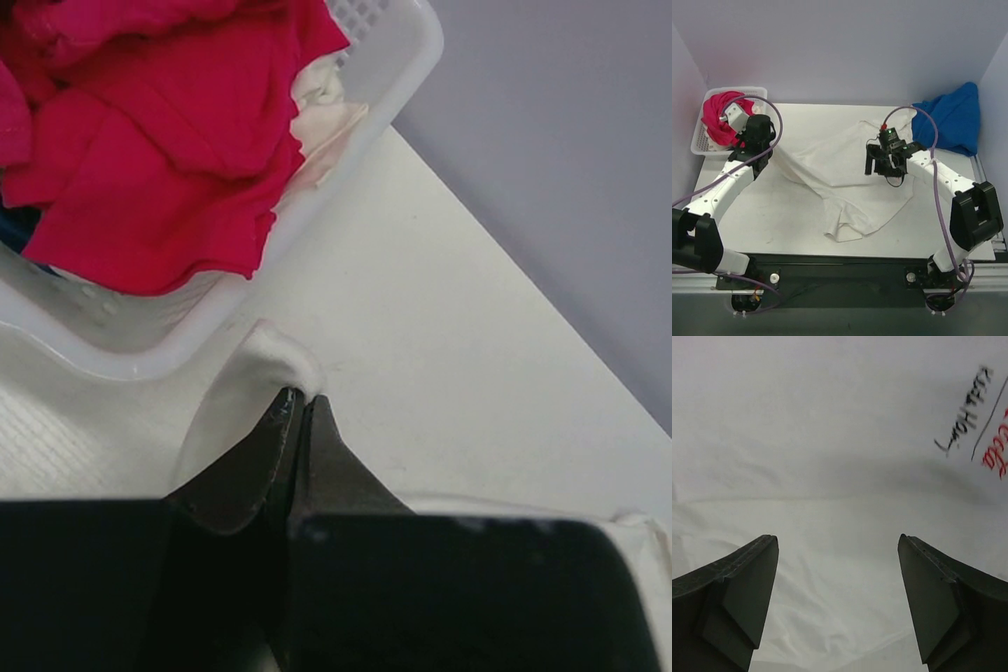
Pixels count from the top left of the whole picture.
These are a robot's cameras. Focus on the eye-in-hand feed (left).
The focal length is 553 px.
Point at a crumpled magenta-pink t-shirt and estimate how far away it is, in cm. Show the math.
Position in the image: (143, 156)
Endpoints: (67, 88), (291, 174)
Span in the image = √((291 − 67)² + (174 − 88)²) = 240 px
Real span ≈ 11.5 cm
Distance from the camera = focal length × real span ÷ span in the image = 553 × 11.5 ÷ 240 = 26.5 cm
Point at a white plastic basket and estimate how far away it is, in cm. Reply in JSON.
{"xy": [399, 79], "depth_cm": 35.7}
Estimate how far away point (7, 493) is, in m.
0.29
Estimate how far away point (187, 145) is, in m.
0.26
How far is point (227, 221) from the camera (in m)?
0.26
